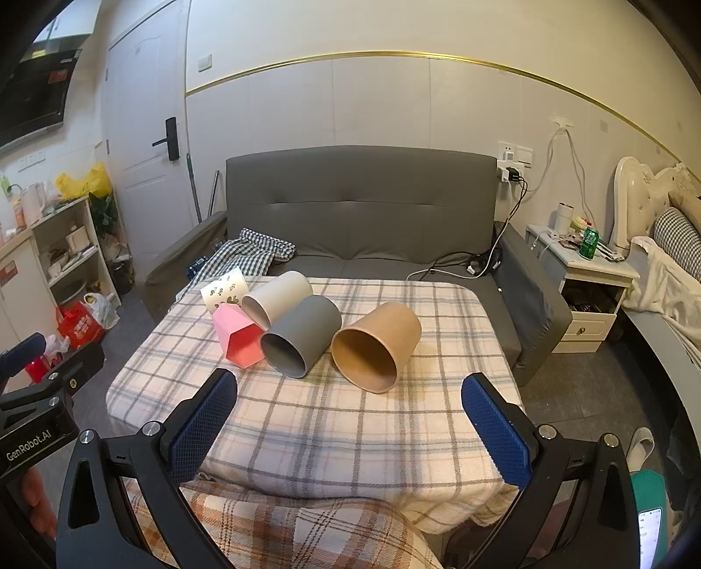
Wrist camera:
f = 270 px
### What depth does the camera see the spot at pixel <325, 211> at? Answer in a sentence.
Along the camera's viewing axis, the spot at pixel <325, 211> is 1.032 m out.

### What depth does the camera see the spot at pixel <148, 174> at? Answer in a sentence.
Along the camera's viewing axis, the spot at pixel <148, 174> is 1.192 m out.

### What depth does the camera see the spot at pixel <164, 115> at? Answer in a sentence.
Along the camera's viewing axis, the spot at pixel <164, 115> is 0.980 m out.

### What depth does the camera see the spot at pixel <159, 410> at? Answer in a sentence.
Along the camera's viewing axis, the spot at pixel <159, 410> is 0.260 m out.

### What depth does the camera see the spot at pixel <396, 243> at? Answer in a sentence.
Along the camera's viewing axis, the spot at pixel <396, 243> is 1.029 m out.

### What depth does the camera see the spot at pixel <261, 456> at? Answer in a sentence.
Along the camera's viewing axis, the spot at pixel <261, 456> is 0.229 m out.

